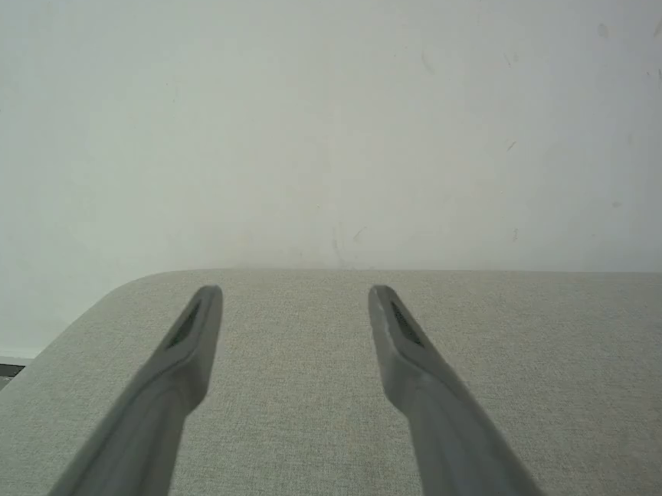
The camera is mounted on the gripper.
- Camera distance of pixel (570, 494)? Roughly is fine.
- 8 in.
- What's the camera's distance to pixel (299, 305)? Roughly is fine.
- 15 in.
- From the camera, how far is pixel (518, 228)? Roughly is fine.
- 22 in.
